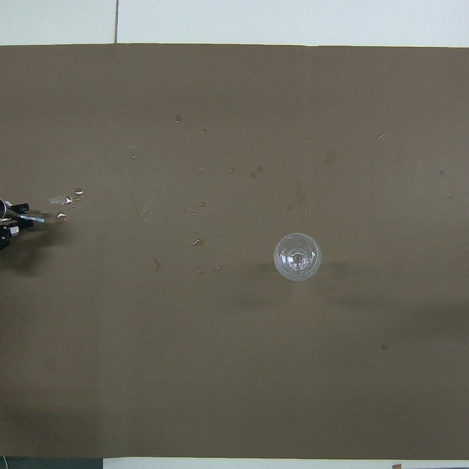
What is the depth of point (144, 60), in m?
0.89
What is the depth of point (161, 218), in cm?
86.4
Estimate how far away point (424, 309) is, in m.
0.84
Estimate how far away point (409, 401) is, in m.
0.82
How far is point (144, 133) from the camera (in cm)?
88.1
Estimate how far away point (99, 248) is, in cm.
84.9
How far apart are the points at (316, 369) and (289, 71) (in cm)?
58.2
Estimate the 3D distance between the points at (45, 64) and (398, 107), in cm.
71.2
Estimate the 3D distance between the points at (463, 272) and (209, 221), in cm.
49.6
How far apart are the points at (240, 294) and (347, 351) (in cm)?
22.8
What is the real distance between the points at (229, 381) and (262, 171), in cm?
40.2
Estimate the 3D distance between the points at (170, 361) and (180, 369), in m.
0.02
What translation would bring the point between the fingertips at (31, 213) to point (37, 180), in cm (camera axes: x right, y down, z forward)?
-1.8, -6.7, 4.9
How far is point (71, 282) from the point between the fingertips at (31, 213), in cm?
14.4
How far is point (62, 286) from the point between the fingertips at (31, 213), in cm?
14.5
